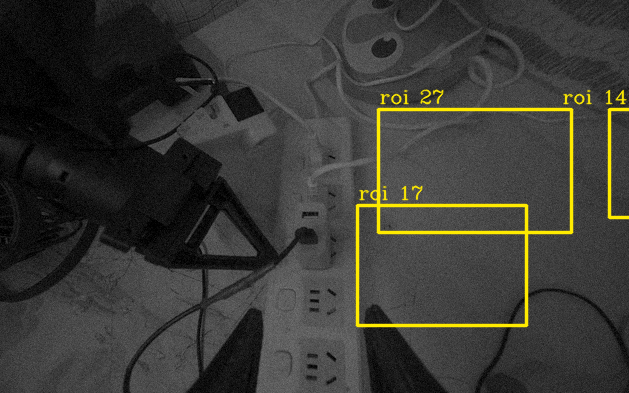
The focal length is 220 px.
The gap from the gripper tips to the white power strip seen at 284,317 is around 10 cm.
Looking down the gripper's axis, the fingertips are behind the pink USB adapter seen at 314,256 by 6 cm.
